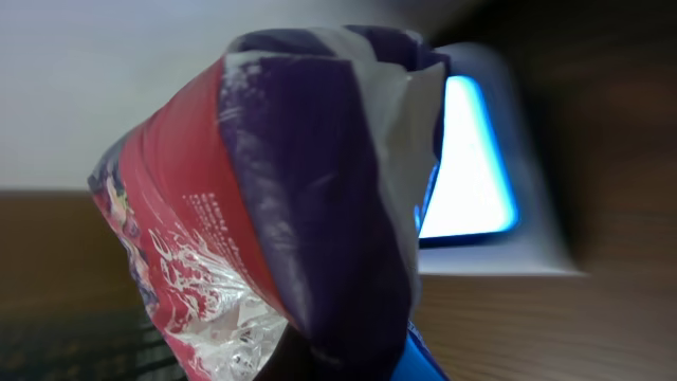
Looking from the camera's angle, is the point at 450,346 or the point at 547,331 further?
the point at 450,346

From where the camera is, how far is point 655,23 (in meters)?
0.159

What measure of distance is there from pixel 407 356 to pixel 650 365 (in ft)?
0.572

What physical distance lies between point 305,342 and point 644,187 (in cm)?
18.3

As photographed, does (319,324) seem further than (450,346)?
No

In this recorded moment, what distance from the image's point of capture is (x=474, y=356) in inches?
8.63

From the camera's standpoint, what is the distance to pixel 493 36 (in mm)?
212

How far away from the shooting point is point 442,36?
0.222 meters

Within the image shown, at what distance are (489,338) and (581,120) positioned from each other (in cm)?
13.8

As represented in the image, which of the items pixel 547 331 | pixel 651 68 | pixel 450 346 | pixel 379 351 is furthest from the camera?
pixel 450 346

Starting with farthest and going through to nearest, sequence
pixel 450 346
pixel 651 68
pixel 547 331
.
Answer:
1. pixel 450 346
2. pixel 547 331
3. pixel 651 68

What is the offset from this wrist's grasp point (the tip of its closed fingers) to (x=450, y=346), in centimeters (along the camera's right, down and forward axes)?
(7.8, 7.2, 13.7)

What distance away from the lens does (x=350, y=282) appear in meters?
0.065

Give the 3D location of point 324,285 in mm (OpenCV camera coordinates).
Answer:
(-2, 18, 64)

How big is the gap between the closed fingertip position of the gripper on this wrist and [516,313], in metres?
0.156

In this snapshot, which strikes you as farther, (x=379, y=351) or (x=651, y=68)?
(x=651, y=68)

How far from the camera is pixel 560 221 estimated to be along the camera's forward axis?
0.186 m

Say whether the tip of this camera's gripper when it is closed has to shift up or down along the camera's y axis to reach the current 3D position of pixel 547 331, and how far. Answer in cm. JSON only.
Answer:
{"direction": "down", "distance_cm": 4.5}

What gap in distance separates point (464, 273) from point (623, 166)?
105 millimetres

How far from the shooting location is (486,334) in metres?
0.214

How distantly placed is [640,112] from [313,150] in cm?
18.1

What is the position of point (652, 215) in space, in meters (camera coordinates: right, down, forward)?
(0.148, 0.012, 0.159)

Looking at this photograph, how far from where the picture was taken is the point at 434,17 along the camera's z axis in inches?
8.11

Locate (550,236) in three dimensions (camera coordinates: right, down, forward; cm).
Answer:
(12.0, 2.6, 18.9)

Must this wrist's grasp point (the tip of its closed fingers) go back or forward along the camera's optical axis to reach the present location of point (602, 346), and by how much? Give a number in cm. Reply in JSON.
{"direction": "forward", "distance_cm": 7.7}

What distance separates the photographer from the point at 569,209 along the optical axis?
0.183 meters

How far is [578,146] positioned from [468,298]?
11.2 cm
